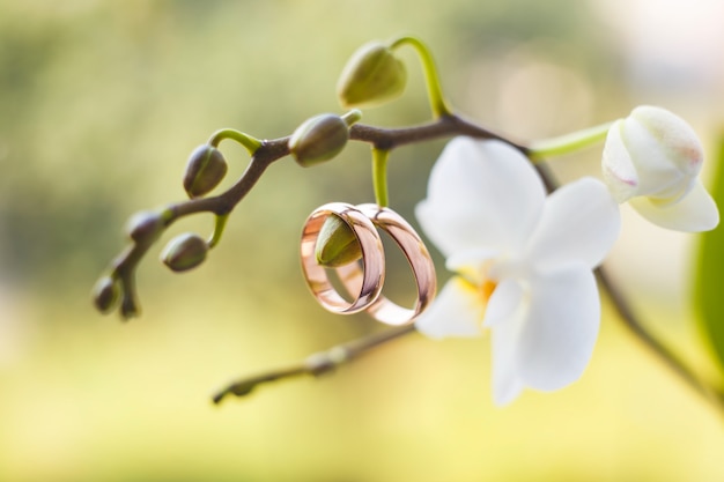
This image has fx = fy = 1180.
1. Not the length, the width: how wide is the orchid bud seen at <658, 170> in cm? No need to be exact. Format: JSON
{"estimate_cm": 2}
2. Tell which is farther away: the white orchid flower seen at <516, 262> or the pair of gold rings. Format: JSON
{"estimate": "white orchid flower"}
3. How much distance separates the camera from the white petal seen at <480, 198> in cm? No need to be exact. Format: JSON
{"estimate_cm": 24}
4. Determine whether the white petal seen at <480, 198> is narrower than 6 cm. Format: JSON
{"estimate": true}
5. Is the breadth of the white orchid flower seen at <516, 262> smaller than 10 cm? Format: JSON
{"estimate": true}
